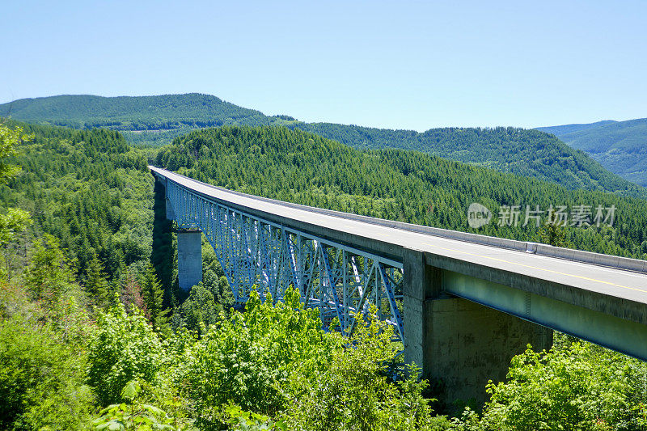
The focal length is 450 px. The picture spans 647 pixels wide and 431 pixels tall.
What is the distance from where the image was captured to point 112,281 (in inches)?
2968

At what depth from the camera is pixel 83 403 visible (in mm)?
13398

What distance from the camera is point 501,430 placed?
1080 cm

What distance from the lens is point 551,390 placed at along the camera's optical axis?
1066 centimetres

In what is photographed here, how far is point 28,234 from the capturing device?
78.8m

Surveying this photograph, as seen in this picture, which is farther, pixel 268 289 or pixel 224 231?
pixel 224 231

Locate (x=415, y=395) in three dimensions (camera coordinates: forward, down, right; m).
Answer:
(10.69, 4.26, 2.17)

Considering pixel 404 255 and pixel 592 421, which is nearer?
pixel 592 421

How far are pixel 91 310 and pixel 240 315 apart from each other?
135ft

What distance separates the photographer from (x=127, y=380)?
16.6 metres

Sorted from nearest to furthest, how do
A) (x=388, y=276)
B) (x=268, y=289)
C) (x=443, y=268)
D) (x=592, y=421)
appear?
(x=592, y=421) < (x=443, y=268) < (x=388, y=276) < (x=268, y=289)

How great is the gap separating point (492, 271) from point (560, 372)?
3519 millimetres

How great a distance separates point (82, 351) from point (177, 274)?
59.4 metres

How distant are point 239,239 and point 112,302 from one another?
2713 centimetres

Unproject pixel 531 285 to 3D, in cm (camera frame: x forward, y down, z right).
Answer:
(1230, 191, 566)

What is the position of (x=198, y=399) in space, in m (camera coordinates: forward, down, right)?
(15.02, 6.12, -4.15)

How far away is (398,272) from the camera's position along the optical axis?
61.9 metres

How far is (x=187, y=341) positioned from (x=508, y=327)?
1518cm

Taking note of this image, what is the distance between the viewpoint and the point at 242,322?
1714 cm

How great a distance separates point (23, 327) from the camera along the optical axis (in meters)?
15.5

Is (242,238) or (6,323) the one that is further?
(242,238)

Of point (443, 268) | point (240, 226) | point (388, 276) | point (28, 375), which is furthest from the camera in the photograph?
point (240, 226)

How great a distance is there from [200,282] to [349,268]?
159ft
